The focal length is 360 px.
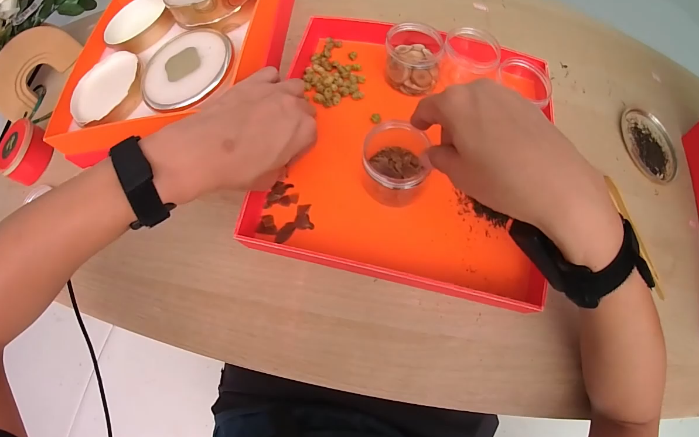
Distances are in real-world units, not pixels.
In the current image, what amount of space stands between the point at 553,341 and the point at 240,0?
1.679ft

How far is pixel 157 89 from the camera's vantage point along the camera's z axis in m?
0.335

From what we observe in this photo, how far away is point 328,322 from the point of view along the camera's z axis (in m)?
0.332

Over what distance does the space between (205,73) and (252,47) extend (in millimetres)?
56

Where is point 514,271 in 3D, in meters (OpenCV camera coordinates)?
(0.166, 0.048, 0.332)

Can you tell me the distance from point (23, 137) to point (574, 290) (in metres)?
0.691

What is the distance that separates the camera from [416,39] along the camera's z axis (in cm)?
39.7

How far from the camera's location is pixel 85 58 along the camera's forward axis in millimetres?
379

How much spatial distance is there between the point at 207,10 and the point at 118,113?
0.164 metres

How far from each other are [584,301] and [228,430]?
513 mm

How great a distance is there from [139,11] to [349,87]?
12.96 inches

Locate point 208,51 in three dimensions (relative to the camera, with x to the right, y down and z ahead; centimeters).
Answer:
(-14.5, -18.8, 34.4)

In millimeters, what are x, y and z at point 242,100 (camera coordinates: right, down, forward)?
(-82, -96, 268)

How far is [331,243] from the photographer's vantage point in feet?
1.152

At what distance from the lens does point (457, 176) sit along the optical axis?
0.233 metres

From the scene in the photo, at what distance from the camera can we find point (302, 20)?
45.9 cm

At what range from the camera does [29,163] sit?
1.365ft

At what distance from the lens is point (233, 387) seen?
541 mm
